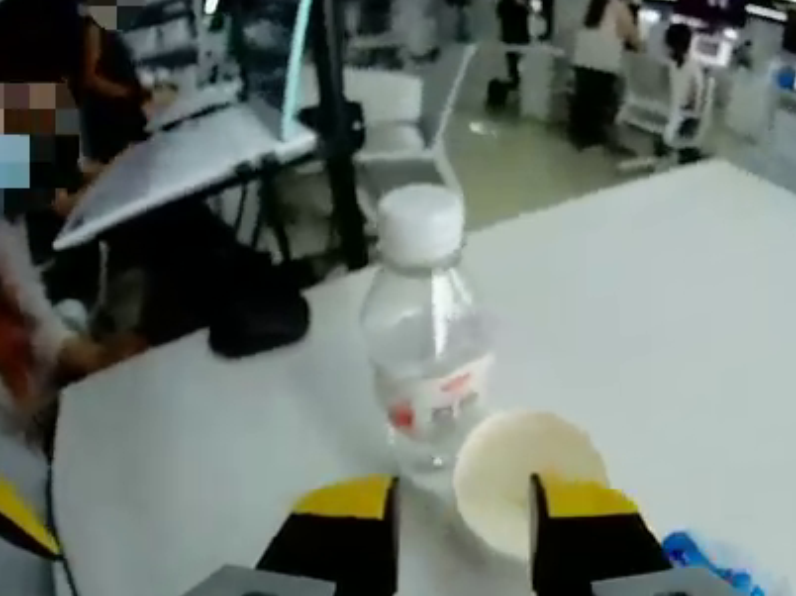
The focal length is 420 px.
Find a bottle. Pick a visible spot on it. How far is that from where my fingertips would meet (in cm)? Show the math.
Where the fingertips would meet: at (486, 459), depth ≈ 12.8 cm
Bottle: at (428, 337), depth ≈ 16.3 cm
Forward = object depth − fingertip depth = 16.3 − 12.8 = 3.5 cm
Right of the fingertips ≈ -2.0 cm
Down from the fingertips ≈ -3.6 cm
Total distance = √(forward² + right² + down²) = √(3.5² + (-2.0)² + (-3.6)²) = 5.4 cm
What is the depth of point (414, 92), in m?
1.637
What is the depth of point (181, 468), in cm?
23.5
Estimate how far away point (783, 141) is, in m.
0.683
